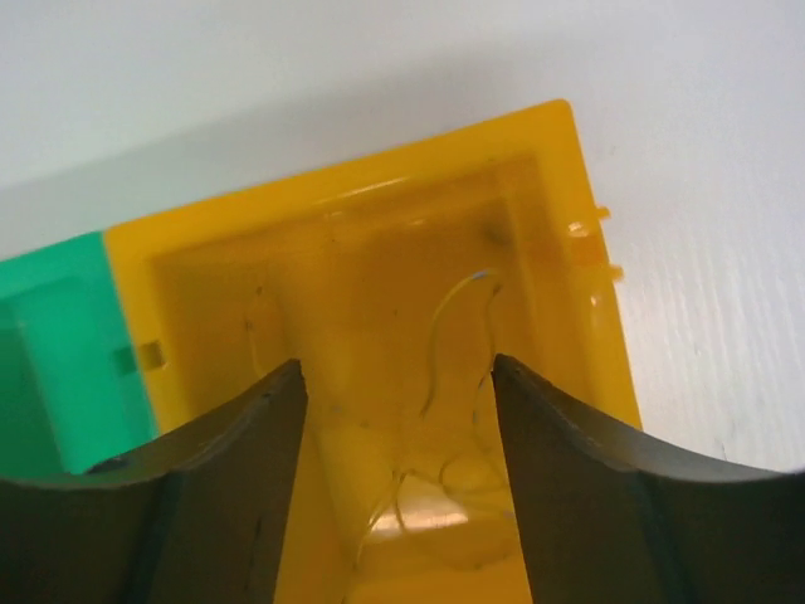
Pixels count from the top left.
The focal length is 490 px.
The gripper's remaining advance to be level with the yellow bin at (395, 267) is 5.5 cm.
